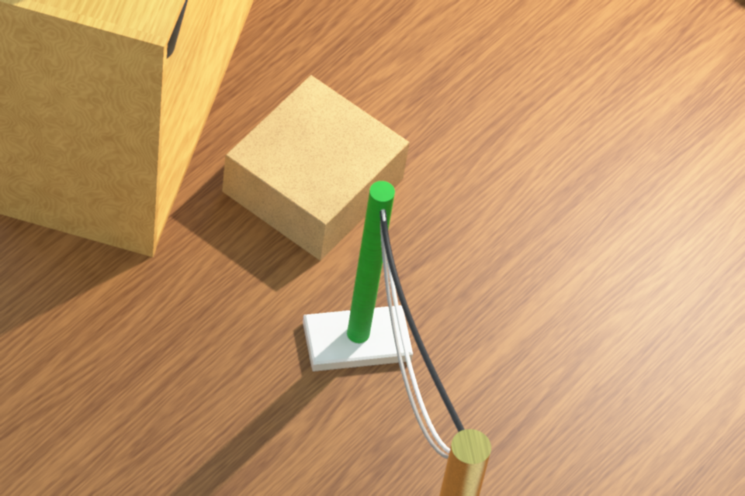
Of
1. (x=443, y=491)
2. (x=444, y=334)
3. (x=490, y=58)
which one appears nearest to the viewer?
(x=443, y=491)

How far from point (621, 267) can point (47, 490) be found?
576mm

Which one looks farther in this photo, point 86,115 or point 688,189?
point 688,189

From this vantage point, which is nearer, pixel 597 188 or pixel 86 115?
pixel 86 115

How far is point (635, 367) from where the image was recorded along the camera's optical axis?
251.6 cm

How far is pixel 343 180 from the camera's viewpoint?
2.530 meters

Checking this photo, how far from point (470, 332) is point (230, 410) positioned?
23.6cm

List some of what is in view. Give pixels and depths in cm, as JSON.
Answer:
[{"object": "box", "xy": [313, 166], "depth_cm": 253.6}]

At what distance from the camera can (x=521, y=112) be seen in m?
2.668

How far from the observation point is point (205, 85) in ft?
8.656

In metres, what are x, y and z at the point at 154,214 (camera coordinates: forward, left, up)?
(2.477, 0.194, 0.030)

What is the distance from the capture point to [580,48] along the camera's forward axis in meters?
2.719

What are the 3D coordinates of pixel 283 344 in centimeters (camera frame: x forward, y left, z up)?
(249.4, 8.0, -8.7)

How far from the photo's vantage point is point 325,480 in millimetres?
2419

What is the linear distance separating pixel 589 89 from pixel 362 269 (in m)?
0.410

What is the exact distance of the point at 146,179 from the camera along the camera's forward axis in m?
2.438

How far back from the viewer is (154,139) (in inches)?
93.99

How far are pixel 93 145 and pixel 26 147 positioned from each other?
0.226ft
